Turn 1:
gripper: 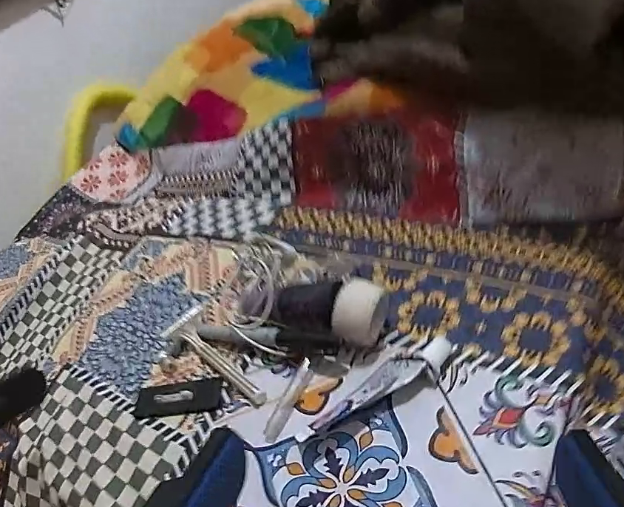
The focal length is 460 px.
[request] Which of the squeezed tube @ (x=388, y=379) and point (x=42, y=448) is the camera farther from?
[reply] Point (x=42, y=448).
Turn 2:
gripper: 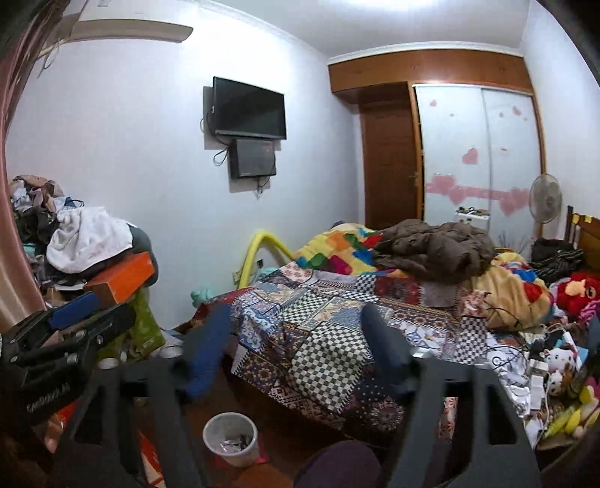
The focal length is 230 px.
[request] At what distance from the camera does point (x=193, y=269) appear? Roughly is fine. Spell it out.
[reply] One hundred forty-two centimetres.
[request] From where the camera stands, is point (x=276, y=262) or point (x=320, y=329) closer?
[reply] Point (x=320, y=329).
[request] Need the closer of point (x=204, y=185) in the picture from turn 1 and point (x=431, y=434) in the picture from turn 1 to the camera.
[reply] Point (x=431, y=434) in the picture from turn 1.
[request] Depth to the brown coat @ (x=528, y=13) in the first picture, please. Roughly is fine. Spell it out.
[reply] Twenty-seven centimetres.
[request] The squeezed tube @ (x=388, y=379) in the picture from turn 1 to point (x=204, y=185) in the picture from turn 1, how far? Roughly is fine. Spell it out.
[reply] Forty-eight centimetres.
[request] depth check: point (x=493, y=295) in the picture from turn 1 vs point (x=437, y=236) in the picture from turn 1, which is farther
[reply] Point (x=437, y=236) in the picture from turn 1.
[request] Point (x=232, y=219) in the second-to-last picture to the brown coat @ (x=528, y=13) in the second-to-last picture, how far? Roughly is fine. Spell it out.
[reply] Thirty-three centimetres.
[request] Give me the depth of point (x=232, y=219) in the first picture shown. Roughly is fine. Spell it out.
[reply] Forty-six centimetres.
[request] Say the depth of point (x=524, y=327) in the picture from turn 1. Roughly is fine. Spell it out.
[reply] Twenty-six centimetres.
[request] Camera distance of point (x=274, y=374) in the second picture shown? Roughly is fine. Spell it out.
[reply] Sixty-five centimetres.
